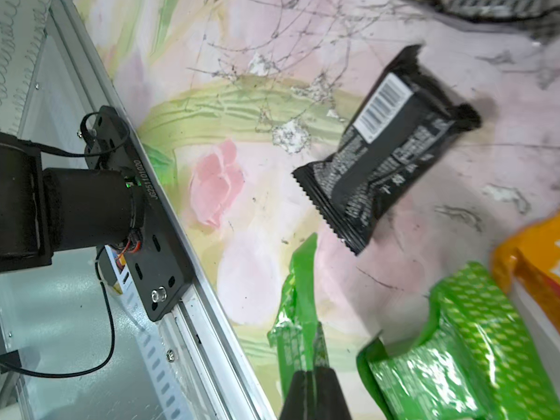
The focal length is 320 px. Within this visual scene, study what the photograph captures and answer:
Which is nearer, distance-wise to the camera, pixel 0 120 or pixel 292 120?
pixel 292 120

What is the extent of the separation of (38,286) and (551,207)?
61.3 centimetres

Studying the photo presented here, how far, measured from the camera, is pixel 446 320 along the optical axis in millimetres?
127

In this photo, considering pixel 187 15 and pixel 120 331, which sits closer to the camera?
pixel 187 15

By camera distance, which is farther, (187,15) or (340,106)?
(187,15)

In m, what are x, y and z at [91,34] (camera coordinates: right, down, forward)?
(-0.204, -0.179, 0.365)

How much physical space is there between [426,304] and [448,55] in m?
0.106

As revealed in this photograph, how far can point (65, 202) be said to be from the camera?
255 mm

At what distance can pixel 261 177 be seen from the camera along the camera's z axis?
210 millimetres

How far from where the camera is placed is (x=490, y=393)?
11.8 centimetres

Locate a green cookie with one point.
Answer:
[298, 316]

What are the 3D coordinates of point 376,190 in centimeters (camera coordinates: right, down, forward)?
(4.7, -0.9, 14.6)

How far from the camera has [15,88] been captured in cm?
48.5

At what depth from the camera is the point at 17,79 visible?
1.566ft

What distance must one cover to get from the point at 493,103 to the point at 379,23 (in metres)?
0.066

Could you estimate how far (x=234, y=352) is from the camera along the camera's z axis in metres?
0.238

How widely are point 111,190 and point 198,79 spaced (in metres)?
0.115

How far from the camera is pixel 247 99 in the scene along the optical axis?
0.215 meters
